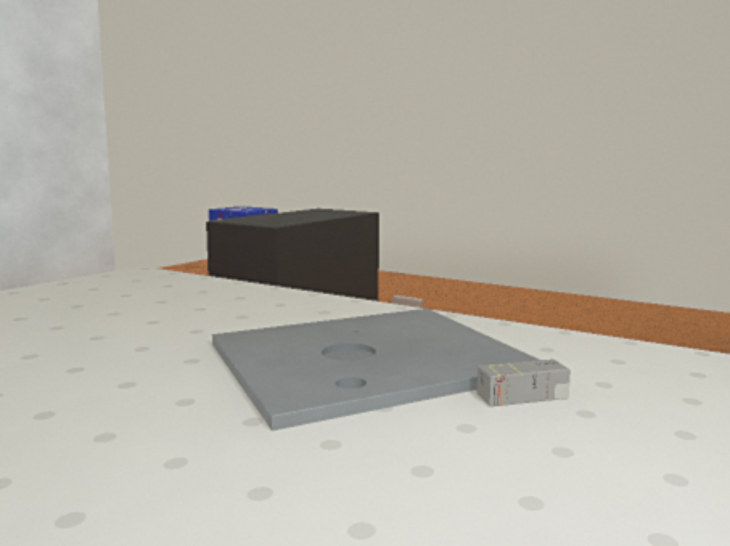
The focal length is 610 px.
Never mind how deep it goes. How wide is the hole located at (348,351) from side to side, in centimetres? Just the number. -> 3.8
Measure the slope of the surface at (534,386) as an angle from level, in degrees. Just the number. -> 90
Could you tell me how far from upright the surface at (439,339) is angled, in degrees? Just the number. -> 90
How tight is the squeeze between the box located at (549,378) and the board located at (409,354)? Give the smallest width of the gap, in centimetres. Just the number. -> 0.7
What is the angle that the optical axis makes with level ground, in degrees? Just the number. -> 11
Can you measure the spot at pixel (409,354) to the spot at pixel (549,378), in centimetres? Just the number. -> 10.3
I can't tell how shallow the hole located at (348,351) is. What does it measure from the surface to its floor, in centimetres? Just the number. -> 0.5
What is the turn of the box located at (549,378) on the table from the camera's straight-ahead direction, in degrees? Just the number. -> 78
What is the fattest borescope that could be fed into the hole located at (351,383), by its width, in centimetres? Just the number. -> 1.9
